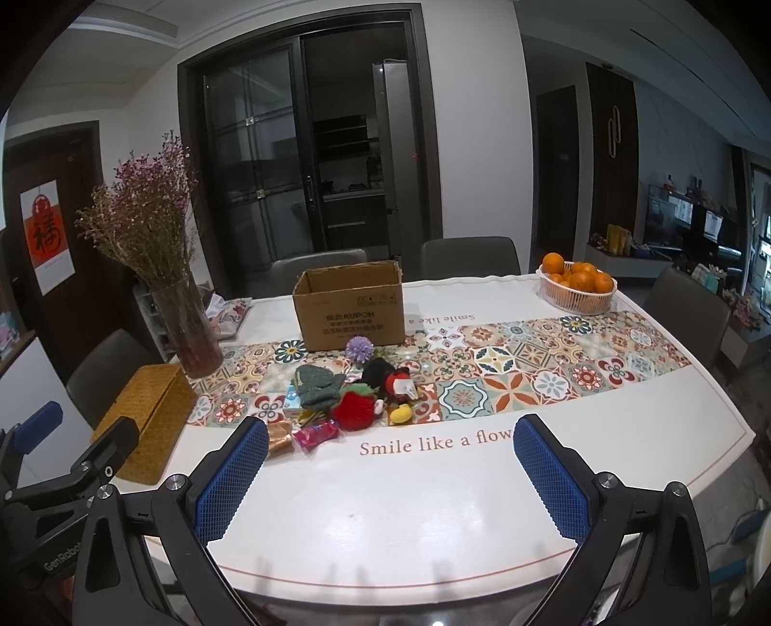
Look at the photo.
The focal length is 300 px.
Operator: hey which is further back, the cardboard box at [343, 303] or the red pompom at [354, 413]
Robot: The cardboard box
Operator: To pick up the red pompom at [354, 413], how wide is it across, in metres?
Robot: Approx. 0.071m
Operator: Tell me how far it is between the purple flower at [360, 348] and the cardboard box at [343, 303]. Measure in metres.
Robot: Approx. 0.103m
